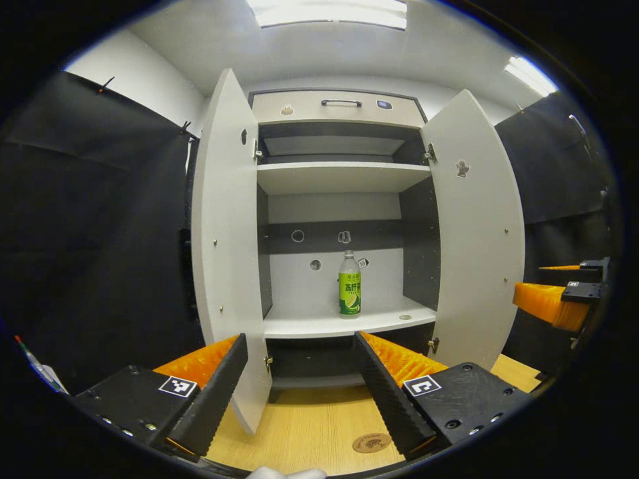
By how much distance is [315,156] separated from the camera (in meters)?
0.703

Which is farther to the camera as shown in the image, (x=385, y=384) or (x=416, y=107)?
(x=416, y=107)

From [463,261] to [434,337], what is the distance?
0.865 feet

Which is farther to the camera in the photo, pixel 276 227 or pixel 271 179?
pixel 276 227

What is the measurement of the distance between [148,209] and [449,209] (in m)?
1.053

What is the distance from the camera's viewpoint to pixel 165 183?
0.757 metres

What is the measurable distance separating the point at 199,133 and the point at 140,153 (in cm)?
49.3

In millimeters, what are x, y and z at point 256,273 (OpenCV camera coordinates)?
(-130, 81, 422)

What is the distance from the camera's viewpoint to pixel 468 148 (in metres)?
0.322

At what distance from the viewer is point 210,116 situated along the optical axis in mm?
207

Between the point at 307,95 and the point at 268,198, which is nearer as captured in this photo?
the point at 307,95

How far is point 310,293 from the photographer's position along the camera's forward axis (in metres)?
0.718

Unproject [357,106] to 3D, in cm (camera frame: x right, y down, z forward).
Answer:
(11.0, -40.0, 45.9)

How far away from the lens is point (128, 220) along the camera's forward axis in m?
0.570

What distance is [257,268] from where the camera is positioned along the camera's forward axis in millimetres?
431

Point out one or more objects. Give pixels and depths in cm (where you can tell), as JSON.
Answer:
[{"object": "clear bottle", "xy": [349, 284]}, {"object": "white cabinet", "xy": [342, 179], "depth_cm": 57.5}, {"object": "round brown coaster", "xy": [371, 442]}, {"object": "wooden tabletop", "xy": [308, 432]}, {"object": "handle", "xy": [340, 103], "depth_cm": 45.6}]

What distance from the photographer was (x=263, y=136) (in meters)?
0.516

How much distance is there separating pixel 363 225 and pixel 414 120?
1.439 ft
